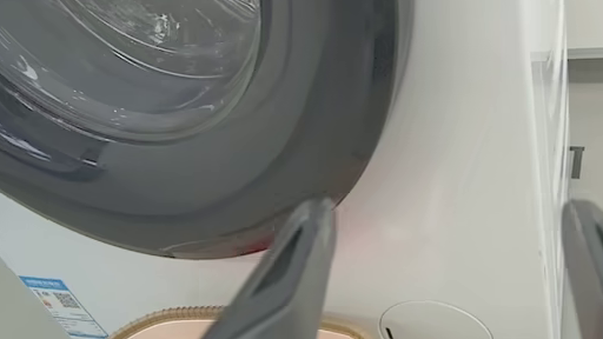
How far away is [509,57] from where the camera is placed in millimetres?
344

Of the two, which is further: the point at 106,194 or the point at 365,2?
the point at 106,194

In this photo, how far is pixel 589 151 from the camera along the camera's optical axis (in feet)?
2.720

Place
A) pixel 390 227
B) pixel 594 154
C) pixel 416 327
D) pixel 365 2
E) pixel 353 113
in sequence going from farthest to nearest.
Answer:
pixel 594 154
pixel 416 327
pixel 390 227
pixel 353 113
pixel 365 2

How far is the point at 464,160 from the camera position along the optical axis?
1.309 ft

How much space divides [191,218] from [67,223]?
0.424ft

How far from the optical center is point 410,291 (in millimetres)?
500

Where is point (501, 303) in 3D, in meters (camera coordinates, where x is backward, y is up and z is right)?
(-0.472, -0.113, 0.169)

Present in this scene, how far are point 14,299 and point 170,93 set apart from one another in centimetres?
59.5

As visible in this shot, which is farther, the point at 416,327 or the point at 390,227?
the point at 416,327

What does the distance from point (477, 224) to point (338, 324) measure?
0.154m

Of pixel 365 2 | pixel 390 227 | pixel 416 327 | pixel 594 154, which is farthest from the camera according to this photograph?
pixel 594 154

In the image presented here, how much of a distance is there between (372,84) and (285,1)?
2.60 inches

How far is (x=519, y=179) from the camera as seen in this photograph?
392 millimetres

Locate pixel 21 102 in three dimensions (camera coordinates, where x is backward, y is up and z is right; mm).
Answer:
(-522, 53, -220)

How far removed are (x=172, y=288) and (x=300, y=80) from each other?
34.0 centimetres

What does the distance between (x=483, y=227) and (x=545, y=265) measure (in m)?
0.065

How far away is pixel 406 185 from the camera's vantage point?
0.431m

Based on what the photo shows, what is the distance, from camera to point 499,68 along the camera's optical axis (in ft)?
1.148

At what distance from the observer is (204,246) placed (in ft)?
1.598

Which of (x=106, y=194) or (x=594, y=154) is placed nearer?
(x=106, y=194)

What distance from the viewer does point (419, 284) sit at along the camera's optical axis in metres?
0.490

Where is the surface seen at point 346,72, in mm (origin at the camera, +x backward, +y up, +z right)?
(-339, 57, 26)
